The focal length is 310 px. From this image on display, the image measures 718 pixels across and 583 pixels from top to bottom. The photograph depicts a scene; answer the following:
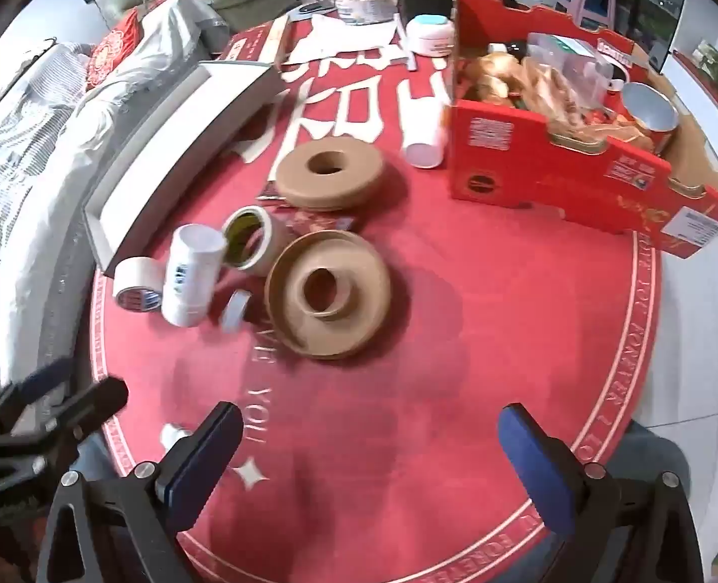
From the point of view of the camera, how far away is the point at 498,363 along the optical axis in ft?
0.57

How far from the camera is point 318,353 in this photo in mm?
188

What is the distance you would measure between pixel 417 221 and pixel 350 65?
264 millimetres

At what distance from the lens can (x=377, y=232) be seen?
0.726ft

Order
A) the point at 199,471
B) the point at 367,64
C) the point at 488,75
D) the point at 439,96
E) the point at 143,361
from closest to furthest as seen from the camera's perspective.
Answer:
1. the point at 199,471
2. the point at 488,75
3. the point at 143,361
4. the point at 439,96
5. the point at 367,64

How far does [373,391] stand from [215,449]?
0.12m

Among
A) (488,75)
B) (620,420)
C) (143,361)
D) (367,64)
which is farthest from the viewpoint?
(367,64)

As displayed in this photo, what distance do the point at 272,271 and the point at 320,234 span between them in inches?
1.59

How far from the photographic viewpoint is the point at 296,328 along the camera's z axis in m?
0.20

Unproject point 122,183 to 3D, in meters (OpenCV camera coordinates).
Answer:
(-0.344, -0.165, 0.335)

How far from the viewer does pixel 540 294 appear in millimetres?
183

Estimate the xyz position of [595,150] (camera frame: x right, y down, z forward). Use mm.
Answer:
(134, -85, 126)

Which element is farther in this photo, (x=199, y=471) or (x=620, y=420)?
(x=620, y=420)

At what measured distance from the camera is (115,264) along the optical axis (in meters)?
0.24

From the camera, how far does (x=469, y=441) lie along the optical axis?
162 mm

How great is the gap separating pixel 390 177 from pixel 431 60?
214 millimetres

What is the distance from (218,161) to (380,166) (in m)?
0.20

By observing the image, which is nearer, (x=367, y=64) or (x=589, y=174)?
(x=589, y=174)

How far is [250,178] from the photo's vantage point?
0.891 feet

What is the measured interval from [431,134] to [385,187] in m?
0.06

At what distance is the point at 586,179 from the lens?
0.15m

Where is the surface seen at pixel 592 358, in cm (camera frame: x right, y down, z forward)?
(15.6, 4.1, 16.0)

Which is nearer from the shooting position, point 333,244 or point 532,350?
point 532,350
